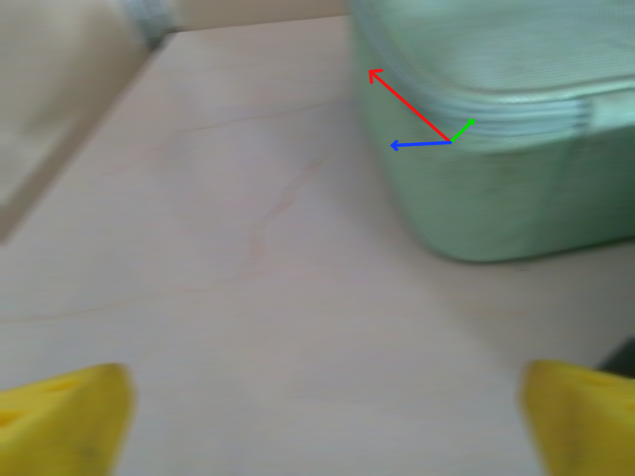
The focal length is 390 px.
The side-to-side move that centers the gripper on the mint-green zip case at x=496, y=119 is 5.7 cm right.
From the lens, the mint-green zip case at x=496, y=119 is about 12.9 cm away.
